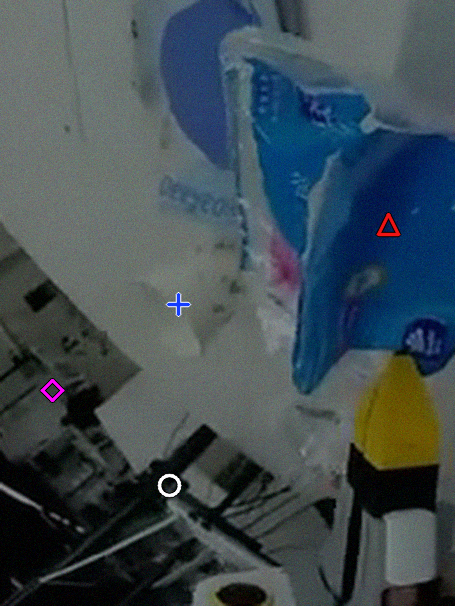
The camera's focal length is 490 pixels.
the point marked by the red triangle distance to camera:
15.3 centimeters
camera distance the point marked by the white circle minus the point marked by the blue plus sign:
52.2 centimeters
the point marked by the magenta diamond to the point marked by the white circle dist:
518.2 centimeters
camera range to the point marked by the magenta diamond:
558.5 centimeters
